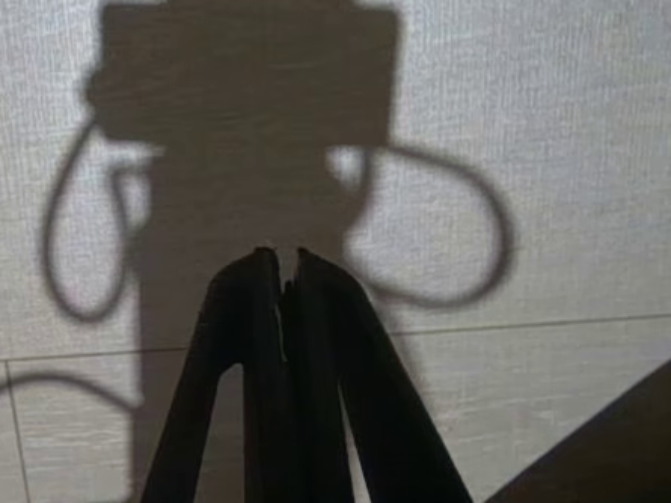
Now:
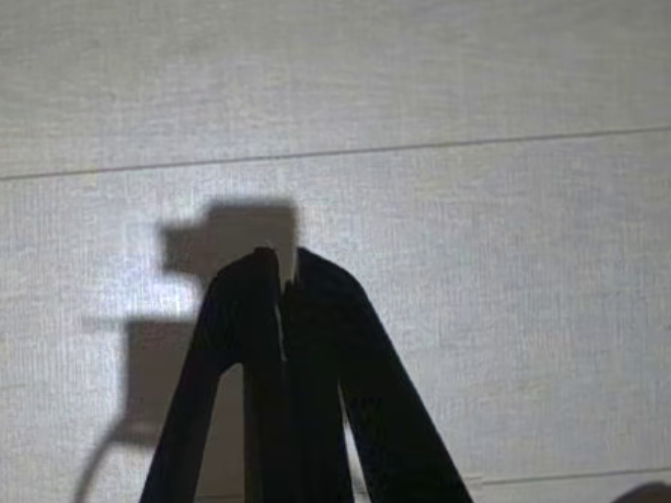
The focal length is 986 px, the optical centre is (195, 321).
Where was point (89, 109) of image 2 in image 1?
out of view
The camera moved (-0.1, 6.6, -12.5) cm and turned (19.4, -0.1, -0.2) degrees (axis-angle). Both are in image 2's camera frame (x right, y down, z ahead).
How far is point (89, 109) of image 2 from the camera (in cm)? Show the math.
Same point in image 1: out of view, so can't triangulate
Depth ≈ 57.1 cm
